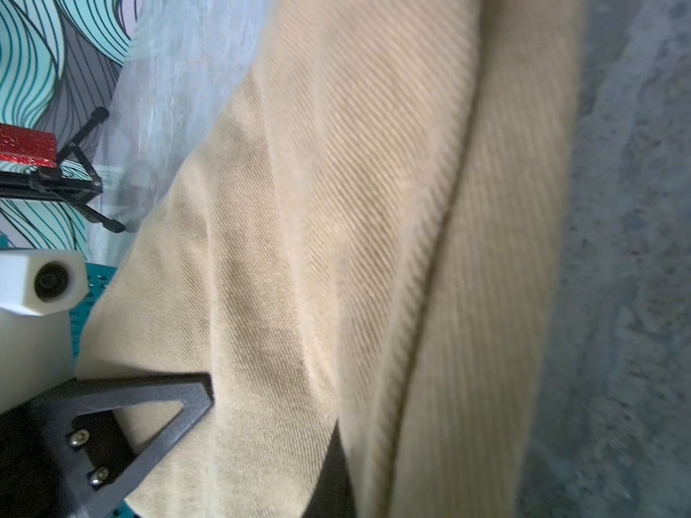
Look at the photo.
Is distance camera to point 280,187 smaller than 9.2 inches?
[A] Yes
[B] No
-> [A] Yes
Is distance camera to point 235,330 smaller than 7 inches?
[A] Yes
[B] No
-> [A] Yes
Is distance camera to point 337,219 smaller than 2 inches?
[A] Yes
[B] No
-> [B] No
Is distance camera to point 209,216 smaller than 2 inches?
[A] No
[B] Yes
-> [A] No
Is distance camera to point 180,394 smaller than 2.6 inches?
[A] No
[B] Yes
-> [A] No
